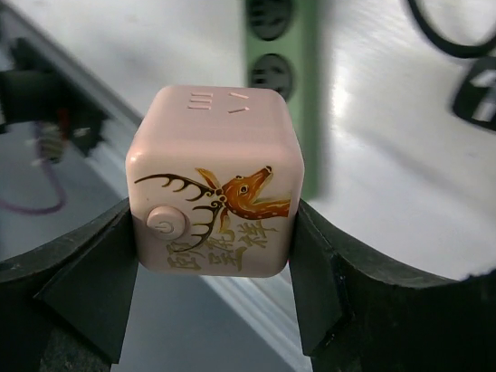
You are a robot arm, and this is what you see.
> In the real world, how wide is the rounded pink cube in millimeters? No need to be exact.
~55 mm
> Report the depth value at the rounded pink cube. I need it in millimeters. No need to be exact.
~108 mm
